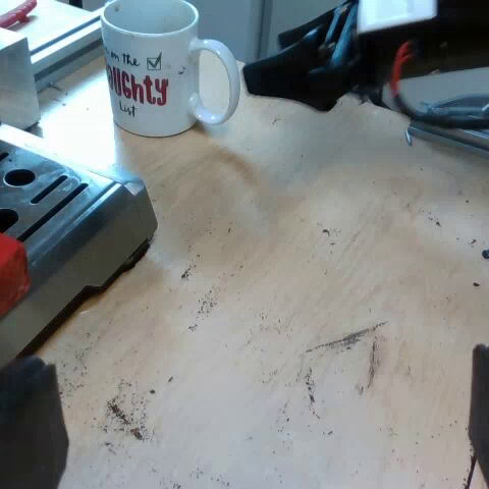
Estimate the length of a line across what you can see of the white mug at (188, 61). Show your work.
Actual size: about 10.6 cm
Edges: (107, 72), (232, 56)
Apparent size = sqrt((232 - 107)^2 + (72 - 56)^2) = 126 px
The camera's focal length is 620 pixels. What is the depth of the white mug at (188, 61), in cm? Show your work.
Depth = focal length * actual size / apparent size = 620 * 10.6 / 126 = 52.2 cm
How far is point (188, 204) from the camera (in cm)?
49.0
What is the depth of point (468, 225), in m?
0.507
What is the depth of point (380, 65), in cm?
41.3
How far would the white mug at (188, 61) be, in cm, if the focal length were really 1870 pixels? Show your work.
Depth = focal length * actual size / apparent size = 1870 * 10.6 / 126 = 157.3 cm
